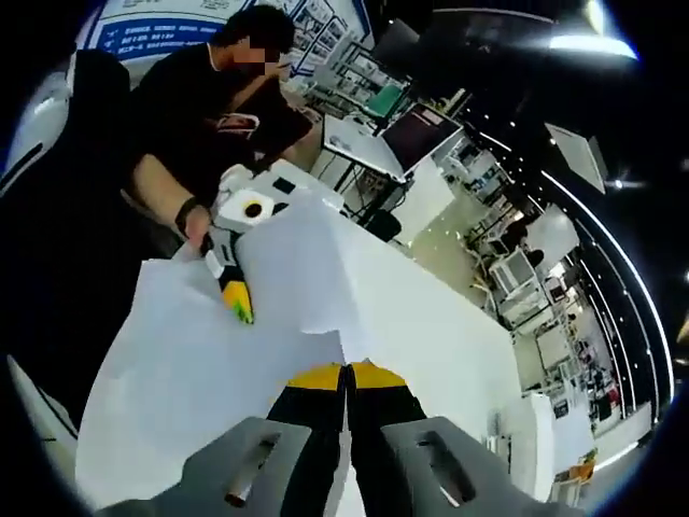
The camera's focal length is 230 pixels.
the surface at column 391, row 321 camera depth: 18.4 in.
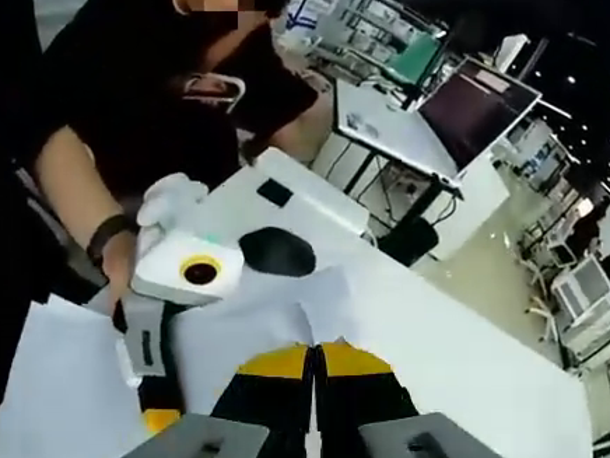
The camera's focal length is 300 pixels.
the surface at column 472, row 282 camera depth: 87.7 in.
